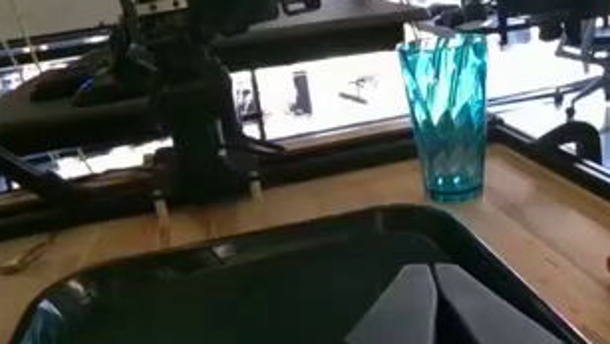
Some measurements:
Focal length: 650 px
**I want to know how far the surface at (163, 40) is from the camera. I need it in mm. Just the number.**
572

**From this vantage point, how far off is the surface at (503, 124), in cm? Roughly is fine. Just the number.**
82

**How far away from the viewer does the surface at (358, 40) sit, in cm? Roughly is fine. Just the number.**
106

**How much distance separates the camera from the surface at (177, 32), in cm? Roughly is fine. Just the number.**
57

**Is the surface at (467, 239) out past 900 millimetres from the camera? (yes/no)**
no

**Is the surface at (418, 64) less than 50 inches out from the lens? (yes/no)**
yes

